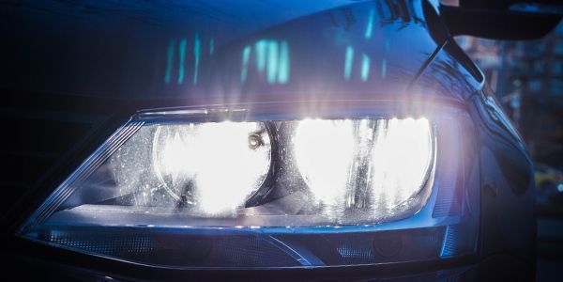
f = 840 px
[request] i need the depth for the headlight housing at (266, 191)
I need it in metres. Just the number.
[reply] 1.055
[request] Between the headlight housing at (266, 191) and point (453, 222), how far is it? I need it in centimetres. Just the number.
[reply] 23.6
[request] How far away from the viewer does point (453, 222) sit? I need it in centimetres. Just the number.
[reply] 104.5
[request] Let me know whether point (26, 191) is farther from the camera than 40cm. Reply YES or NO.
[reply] YES
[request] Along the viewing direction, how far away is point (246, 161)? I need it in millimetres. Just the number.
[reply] 1055
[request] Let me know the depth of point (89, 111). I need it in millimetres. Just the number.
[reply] 999
